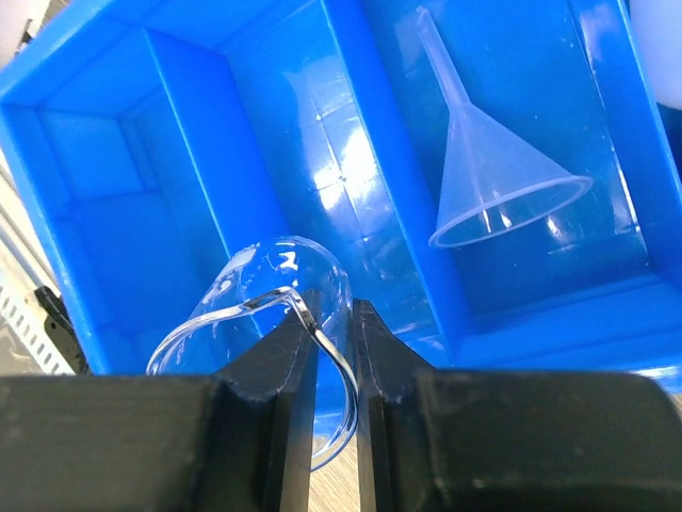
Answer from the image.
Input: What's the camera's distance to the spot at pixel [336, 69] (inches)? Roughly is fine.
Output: 8 inches
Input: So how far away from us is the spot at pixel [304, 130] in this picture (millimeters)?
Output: 226 millimeters
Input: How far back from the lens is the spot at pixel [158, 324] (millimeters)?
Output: 240 millimeters
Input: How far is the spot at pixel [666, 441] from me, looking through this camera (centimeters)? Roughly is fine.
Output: 3 centimeters
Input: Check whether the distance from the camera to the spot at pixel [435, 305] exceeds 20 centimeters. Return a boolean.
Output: false
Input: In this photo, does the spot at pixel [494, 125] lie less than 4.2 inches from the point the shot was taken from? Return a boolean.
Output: false
